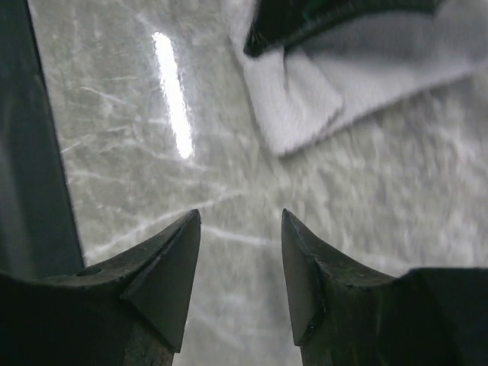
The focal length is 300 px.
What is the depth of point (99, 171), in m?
0.252
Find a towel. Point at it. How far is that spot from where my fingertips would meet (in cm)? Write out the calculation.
Where the fingertips would meet: at (239, 218), depth ≈ 14.9 cm
Towel: at (367, 64), depth ≈ 22.7 cm
Ahead = object depth − fingertip depth = 22.7 − 14.9 = 7.8 cm
Right of the fingertips ≈ 9.4 cm
Down from the fingertips ≈ -10.8 cm
Distance = √(ahead² + right² + down²) = √(7.8² + 9.4² + (-10.8)²) = 16.3 cm
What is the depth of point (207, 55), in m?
0.246
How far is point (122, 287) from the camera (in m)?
0.063
